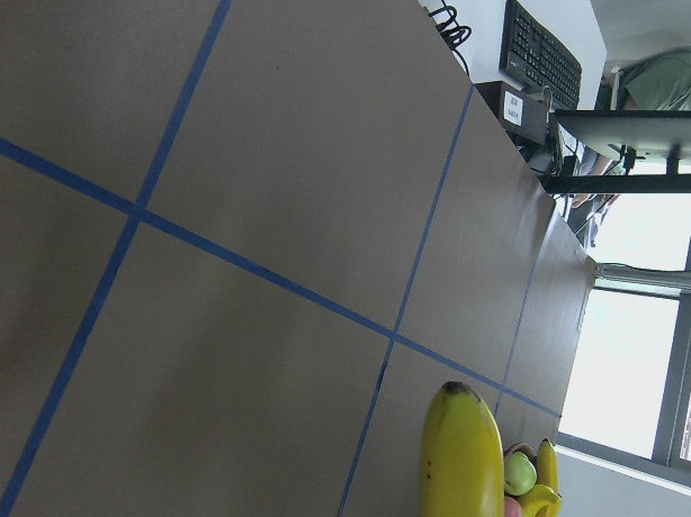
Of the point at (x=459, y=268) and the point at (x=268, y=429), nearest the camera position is the point at (x=268, y=429).
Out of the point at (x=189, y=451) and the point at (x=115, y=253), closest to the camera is the point at (x=115, y=253).
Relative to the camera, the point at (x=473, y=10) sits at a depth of 0.948 m.
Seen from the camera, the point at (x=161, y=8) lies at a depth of 0.410 m.
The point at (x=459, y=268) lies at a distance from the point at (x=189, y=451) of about 0.492 m.
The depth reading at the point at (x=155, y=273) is 0.430 m.
